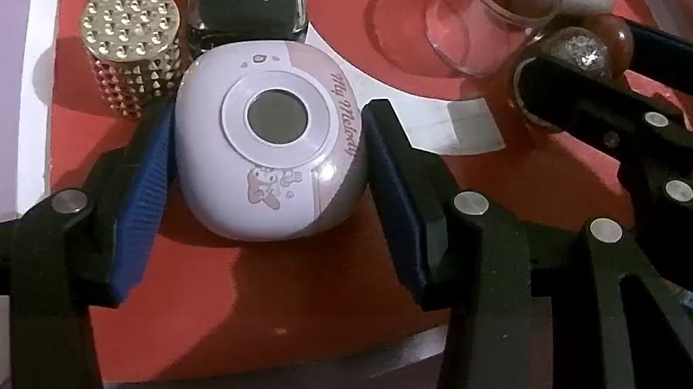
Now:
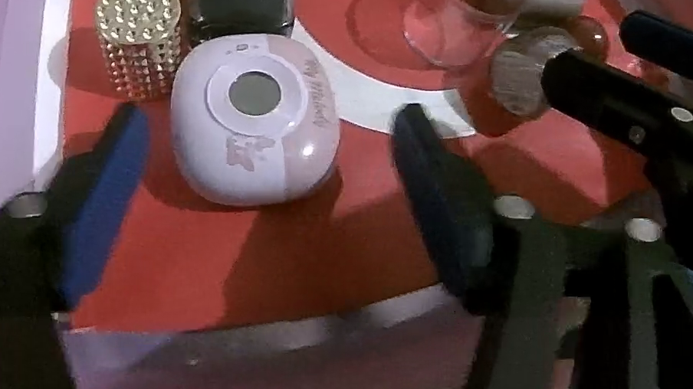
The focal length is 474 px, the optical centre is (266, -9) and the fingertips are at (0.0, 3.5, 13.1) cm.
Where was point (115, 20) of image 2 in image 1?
[104, 32]
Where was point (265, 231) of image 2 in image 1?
[283, 269]
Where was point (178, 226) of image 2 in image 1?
[186, 264]
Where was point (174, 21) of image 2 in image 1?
[172, 32]
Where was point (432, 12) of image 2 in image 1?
[456, 14]
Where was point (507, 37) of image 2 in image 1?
[534, 40]
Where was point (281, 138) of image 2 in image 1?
[310, 171]
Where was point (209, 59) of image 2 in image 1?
[221, 72]
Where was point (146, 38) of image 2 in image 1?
[140, 54]
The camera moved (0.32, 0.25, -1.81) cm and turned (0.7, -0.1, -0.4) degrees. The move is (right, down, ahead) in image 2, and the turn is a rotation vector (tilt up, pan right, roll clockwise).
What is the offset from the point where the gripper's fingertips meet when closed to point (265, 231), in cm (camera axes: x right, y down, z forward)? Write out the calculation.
Same point in image 1: (283, 269)
Lens distortion: too large to triangulate
Depth by eye ≈ 12.1 cm
Right of the camera ≈ 0.0 cm
Down from the camera ≈ 6.7 cm
Offset = (right, down, depth) - fingertips = (0.0, 6.7, 12.1) - (0.0, 3.5, 13.1) = (0.0, 3.2, -1.0) cm
If I closed now, would that point be between the fingertips? no
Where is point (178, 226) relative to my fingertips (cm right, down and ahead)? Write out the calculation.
Same point in image 1: (186, 264)
Lens distortion: too large to triangulate
Depth by eye ≈ 11.9 cm
Right of the camera ≈ -2.4 cm
Down from the camera ≈ 6.5 cm
Offset = (right, down, depth) - fingertips = (-2.4, 6.5, 11.9) - (0.0, 3.5, 13.1) = (-2.4, 3.0, -1.2) cm
If I closed now, would that point be between the fingertips? no
